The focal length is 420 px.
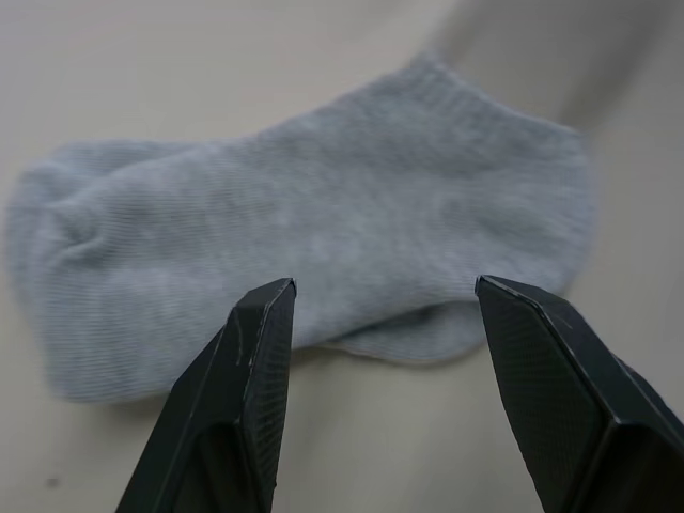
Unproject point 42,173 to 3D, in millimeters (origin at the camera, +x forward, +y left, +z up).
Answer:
(126, 91, 25)

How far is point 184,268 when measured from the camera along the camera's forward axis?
12.2 cm

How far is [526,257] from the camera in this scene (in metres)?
0.13

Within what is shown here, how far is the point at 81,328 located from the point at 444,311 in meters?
0.10

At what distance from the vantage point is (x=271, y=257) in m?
0.13

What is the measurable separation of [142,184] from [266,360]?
0.09m

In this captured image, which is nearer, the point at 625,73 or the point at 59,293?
the point at 59,293

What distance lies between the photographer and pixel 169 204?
0.432ft

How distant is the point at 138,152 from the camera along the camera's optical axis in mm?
154

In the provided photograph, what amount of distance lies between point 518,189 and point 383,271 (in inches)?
2.02

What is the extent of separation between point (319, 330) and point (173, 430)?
0.07m

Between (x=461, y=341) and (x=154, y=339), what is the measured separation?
86 mm

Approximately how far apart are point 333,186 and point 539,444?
96 mm

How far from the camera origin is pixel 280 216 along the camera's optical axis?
136mm

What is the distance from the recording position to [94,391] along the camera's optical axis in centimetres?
10.5

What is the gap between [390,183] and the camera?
14.0 cm

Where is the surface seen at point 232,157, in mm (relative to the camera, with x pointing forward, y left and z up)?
(140, 37, 33)

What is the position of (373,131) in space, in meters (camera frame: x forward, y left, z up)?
(0.140, -0.010, 0.041)

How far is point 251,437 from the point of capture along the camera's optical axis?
0.06 metres
